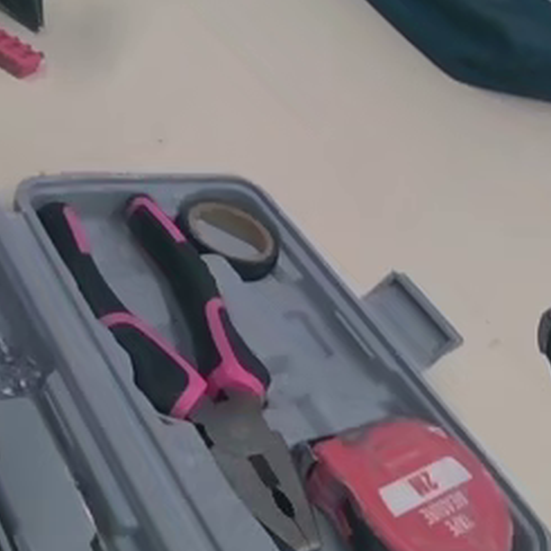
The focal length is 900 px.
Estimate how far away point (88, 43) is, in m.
0.498
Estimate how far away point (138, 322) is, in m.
0.300
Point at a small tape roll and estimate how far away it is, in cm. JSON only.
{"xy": [228, 230], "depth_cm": 38.4}
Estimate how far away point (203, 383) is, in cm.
28.7
